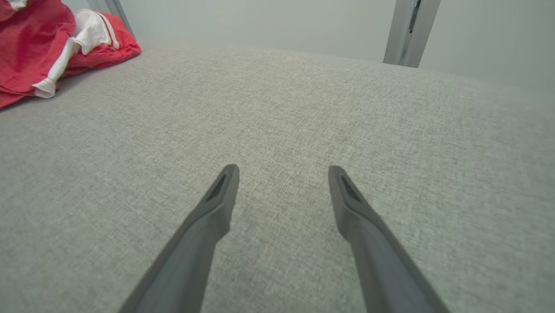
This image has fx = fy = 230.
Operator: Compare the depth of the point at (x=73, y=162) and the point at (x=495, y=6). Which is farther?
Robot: The point at (x=495, y=6)
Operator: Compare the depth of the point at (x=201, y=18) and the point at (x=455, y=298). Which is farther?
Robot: The point at (x=201, y=18)
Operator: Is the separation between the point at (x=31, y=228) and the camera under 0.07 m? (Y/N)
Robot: N
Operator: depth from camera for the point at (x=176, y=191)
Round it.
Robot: 0.13 m
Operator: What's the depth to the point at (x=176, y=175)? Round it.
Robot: 0.14 m
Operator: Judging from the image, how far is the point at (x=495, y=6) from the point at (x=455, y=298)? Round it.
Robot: 0.53 m
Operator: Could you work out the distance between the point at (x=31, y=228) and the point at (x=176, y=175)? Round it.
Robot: 0.09 m
